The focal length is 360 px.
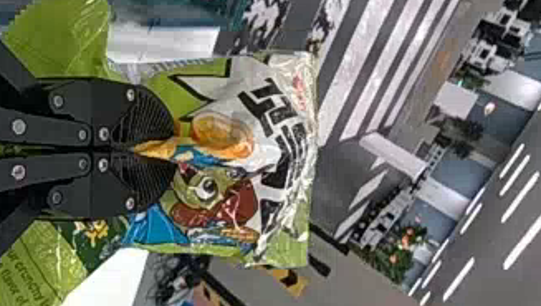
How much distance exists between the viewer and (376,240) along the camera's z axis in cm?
925.9

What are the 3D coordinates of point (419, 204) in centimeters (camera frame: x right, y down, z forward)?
(581.5, 200.6, 1374.4)

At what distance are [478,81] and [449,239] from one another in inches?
256.06

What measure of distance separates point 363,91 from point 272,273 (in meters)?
2.254

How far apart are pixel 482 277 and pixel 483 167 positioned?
753.9 cm

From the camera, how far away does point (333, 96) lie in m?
3.276

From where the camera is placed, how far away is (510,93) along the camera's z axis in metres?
11.959

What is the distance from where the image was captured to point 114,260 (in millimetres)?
722

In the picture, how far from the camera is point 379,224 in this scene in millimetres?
9558

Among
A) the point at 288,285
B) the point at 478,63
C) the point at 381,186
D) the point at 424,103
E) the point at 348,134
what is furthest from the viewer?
the point at 381,186

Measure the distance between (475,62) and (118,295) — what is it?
29.135ft

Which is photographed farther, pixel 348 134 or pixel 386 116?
pixel 386 116

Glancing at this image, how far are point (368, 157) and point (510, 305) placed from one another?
280.2cm

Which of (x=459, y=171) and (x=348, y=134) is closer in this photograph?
(x=348, y=134)

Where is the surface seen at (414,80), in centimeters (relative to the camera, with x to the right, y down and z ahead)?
(231.5, -117.1, 564.1)

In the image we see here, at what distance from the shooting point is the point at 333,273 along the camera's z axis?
2.767 meters

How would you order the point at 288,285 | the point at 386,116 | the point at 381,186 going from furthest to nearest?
the point at 381,186, the point at 386,116, the point at 288,285

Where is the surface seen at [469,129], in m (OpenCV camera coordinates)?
(7.243, -0.844, 12.705)

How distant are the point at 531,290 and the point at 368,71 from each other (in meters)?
3.280

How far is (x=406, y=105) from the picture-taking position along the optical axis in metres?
6.197

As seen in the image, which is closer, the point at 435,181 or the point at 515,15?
the point at 515,15

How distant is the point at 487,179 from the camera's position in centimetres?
1254.5

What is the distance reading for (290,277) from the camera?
2524mm
